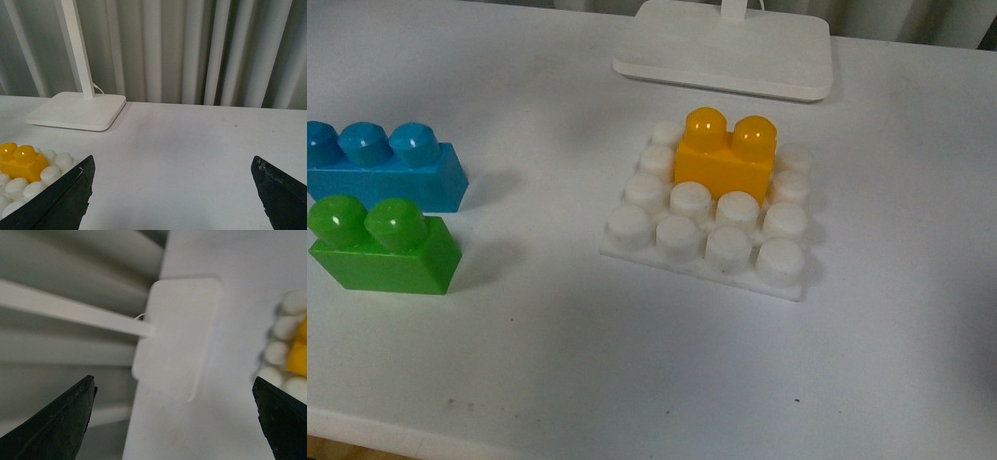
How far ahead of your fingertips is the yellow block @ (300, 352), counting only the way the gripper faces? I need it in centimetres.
That'd be 8.8 cm.

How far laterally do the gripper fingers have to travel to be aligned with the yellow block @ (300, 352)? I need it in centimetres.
Close to 14.2 cm to the right.

